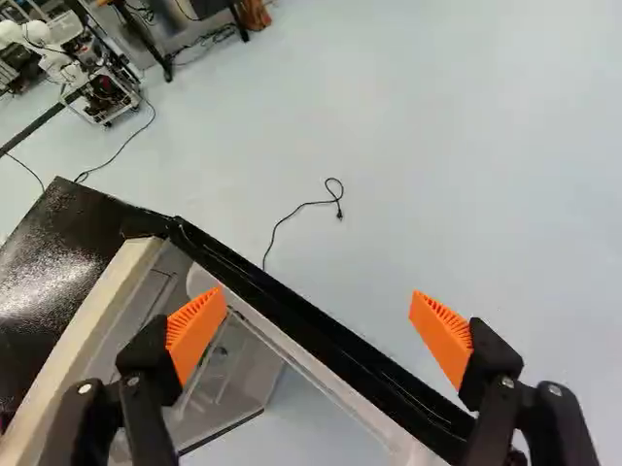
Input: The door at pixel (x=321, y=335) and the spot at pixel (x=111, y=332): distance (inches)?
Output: roughly 12.4 inches
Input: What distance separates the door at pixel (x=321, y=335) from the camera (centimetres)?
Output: Approximately 24.4 centimetres.
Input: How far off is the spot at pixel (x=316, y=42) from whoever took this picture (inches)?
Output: Estimated at 78.9 inches.
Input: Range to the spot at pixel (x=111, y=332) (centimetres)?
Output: Estimated at 32.9 centimetres.
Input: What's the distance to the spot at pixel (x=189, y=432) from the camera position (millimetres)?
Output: It's roughly 589 millimetres from the lens.
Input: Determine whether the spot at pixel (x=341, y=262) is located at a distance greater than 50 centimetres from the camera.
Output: Yep.
